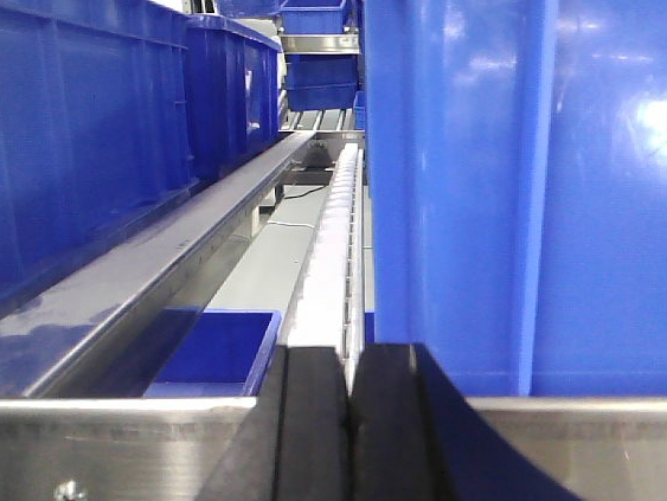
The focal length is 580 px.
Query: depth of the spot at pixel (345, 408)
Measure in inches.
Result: 3.6 in
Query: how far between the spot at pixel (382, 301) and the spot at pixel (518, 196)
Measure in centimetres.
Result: 6.3 cm
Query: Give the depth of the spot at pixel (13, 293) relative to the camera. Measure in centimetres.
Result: 27.0 cm
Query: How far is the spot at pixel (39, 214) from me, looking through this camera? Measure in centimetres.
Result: 30.6 cm
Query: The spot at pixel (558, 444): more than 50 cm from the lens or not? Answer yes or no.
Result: no
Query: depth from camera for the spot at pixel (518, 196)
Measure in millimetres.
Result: 174 mm
